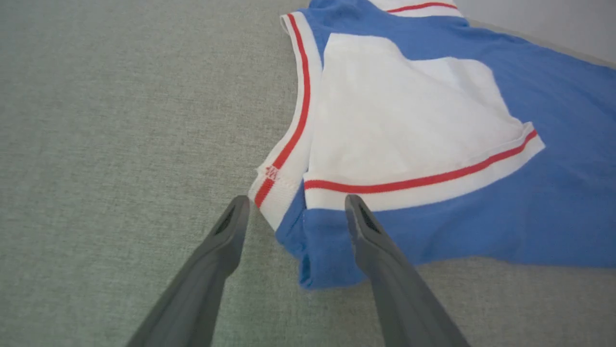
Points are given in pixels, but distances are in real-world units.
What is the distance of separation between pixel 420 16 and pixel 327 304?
0.275 metres

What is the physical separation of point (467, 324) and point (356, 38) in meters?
0.199

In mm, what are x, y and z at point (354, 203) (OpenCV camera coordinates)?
(20, 15, 96)

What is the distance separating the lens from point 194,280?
63mm

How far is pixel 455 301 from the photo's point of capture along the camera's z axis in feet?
0.396

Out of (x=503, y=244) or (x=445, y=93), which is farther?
(x=445, y=93)

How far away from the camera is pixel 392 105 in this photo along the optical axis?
159 millimetres

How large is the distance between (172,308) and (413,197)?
11.9cm

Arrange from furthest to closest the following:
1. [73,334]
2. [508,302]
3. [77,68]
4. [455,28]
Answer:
[455,28]
[77,68]
[508,302]
[73,334]

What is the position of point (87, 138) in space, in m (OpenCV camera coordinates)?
(-0.128, -0.017, 0.134)

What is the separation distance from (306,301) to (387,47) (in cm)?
18.2

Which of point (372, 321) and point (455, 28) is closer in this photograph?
point (372, 321)

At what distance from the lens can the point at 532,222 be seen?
0.138 metres

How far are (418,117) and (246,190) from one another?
119 millimetres

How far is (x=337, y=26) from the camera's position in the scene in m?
0.202

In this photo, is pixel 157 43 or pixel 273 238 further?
pixel 157 43

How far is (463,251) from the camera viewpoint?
0.127 m

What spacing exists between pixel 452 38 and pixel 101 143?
300 millimetres

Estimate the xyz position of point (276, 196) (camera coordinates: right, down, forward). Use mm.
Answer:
(-15, 16, 124)

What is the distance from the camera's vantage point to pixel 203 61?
17.6 cm

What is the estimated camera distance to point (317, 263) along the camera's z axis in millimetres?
110

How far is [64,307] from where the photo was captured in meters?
0.101

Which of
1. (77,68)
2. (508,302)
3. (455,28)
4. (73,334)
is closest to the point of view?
(73,334)
